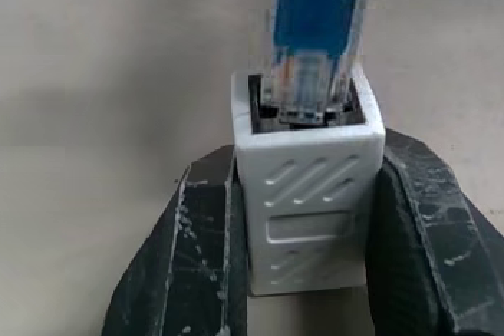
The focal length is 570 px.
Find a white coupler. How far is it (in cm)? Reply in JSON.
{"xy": [308, 208], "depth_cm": 8.2}
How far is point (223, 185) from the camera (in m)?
0.08
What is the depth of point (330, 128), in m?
0.08
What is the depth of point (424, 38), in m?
0.13
